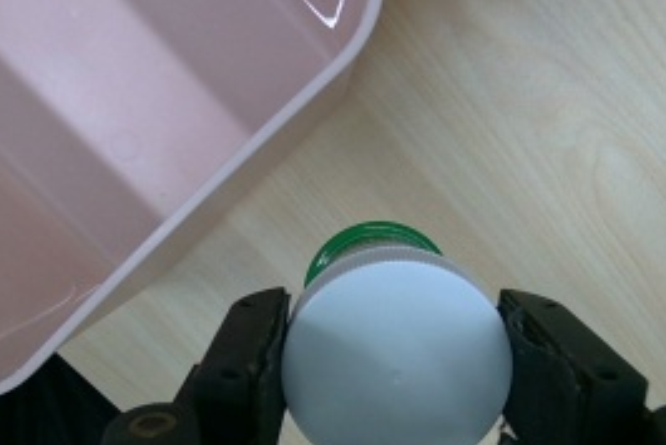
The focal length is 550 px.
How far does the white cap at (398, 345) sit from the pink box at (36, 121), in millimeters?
226 millimeters
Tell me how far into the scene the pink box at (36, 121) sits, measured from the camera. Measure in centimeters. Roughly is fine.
24 centimeters
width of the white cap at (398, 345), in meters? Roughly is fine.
0.04 meters
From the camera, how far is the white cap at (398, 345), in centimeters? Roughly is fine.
9 centimeters
